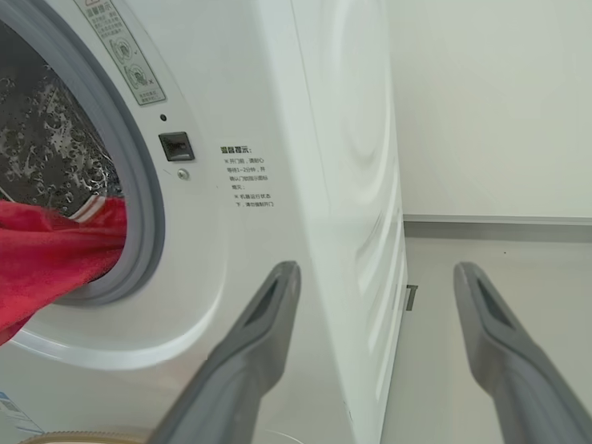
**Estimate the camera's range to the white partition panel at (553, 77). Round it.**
~70 cm

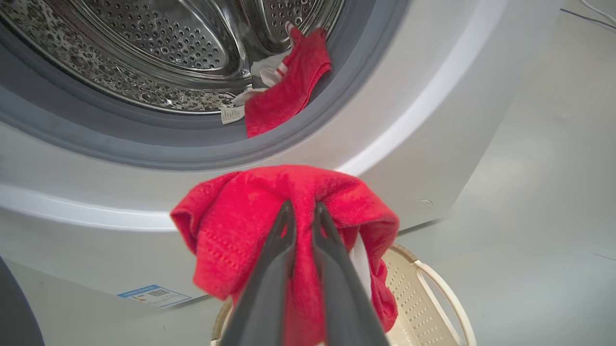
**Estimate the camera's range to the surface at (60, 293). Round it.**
~37 cm

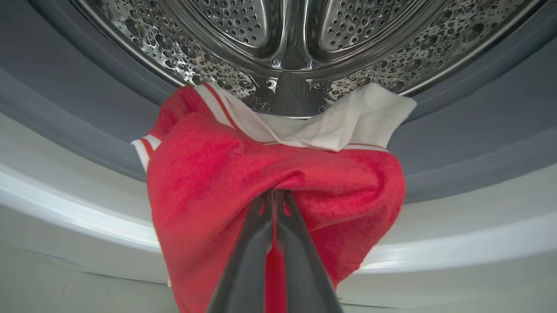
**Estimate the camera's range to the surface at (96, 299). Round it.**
~27 cm

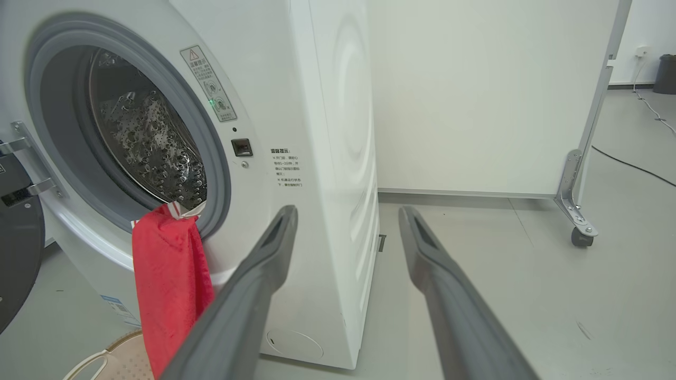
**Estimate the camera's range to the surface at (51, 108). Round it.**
~37 cm

